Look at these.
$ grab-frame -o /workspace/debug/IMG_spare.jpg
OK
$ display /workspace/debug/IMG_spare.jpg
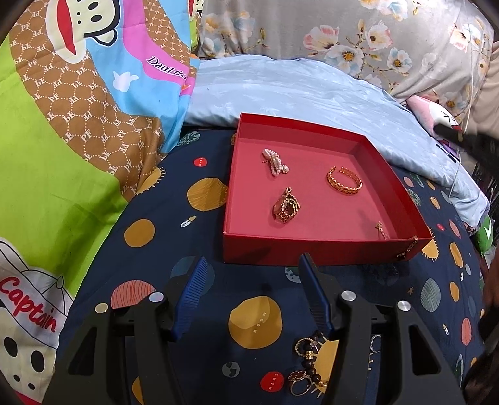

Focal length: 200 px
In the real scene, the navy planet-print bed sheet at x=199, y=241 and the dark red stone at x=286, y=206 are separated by 104 mm, point to point.
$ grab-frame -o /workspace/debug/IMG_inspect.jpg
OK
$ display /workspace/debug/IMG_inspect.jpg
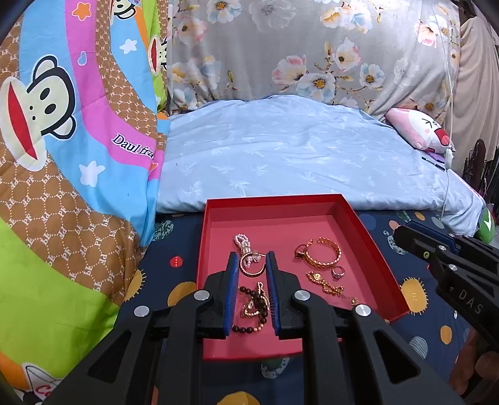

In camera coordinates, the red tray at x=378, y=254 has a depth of 228 mm.
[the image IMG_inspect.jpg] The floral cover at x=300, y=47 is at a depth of 739 mm.
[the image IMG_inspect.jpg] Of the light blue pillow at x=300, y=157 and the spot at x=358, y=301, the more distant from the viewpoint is the light blue pillow at x=300, y=157.
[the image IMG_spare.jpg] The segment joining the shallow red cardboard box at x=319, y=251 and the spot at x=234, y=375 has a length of 127 mm.
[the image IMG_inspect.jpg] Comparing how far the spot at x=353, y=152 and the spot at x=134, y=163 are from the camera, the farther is the spot at x=353, y=152.
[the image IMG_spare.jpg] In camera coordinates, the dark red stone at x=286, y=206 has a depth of 227 mm.
